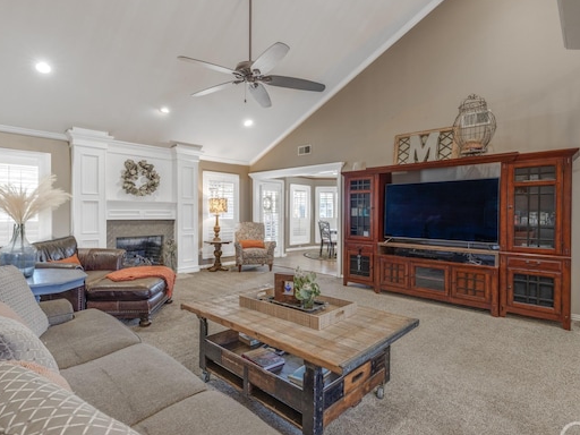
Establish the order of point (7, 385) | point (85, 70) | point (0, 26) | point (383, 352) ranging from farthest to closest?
point (85, 70), point (0, 26), point (383, 352), point (7, 385)

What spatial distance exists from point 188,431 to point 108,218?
17.3ft

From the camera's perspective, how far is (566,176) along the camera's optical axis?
3604 mm

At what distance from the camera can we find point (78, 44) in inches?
150

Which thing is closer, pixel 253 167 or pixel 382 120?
pixel 382 120

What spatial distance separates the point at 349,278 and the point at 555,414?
133 inches

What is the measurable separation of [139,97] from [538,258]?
18.2ft

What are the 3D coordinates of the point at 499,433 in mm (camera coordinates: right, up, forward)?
(1154, -1198, 1869)

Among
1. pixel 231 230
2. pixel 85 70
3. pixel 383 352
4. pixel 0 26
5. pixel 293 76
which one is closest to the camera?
pixel 383 352

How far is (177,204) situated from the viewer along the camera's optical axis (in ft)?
20.7

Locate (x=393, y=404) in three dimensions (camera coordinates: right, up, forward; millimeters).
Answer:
(651, -1187, 2107)

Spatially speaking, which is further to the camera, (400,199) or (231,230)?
(231,230)

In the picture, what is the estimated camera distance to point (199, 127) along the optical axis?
5991 millimetres

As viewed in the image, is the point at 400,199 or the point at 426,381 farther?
the point at 400,199

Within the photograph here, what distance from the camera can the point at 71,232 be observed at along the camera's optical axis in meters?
5.07

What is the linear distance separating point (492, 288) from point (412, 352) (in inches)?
70.0

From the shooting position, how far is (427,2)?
487 centimetres

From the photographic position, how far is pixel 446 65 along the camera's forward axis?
15.9ft

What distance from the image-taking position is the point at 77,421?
1.78 feet

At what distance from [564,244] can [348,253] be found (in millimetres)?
2633

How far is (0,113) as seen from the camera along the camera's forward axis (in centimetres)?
440

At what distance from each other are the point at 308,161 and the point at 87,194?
397 centimetres

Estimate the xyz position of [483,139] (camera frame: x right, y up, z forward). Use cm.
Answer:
(246, 99, 442)
